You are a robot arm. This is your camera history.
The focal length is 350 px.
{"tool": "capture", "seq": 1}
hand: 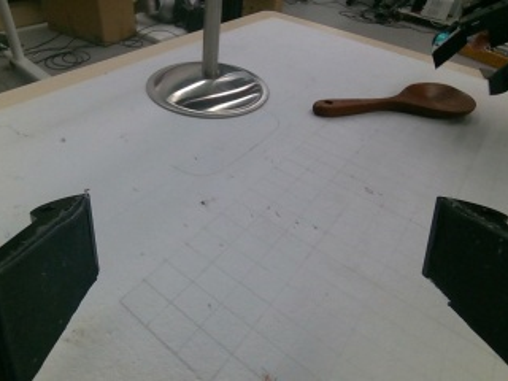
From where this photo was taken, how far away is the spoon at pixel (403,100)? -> 43.4 cm.
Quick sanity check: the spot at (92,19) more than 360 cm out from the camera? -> No.
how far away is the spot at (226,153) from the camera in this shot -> I'd estimate 33.0 cm.
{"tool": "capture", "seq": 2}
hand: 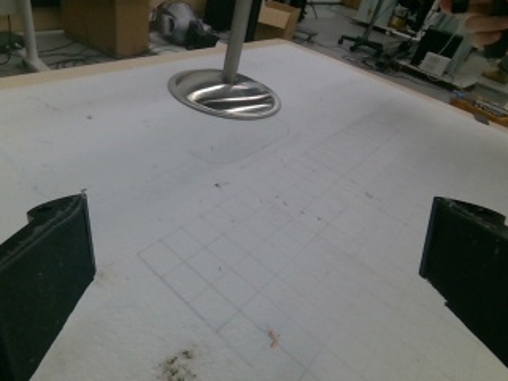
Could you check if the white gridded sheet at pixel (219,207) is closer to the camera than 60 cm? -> Yes.
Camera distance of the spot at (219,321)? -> Looks like 19.7 cm.
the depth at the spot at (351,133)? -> Looks like 44.8 cm.
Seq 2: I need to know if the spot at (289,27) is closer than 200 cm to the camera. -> No.
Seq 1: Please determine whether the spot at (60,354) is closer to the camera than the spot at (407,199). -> Yes.
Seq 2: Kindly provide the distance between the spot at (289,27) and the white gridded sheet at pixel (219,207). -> About 264.4 cm.
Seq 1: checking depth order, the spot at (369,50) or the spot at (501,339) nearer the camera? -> The spot at (501,339) is closer to the camera.
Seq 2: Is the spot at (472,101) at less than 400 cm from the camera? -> Yes.
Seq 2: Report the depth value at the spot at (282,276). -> I'd say 23.4 cm.
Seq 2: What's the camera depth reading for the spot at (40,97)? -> It's roughly 34.4 cm from the lens.
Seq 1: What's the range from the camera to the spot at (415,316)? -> The depth is 22.6 cm.
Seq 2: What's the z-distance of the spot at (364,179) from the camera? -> Its depth is about 36.3 cm.
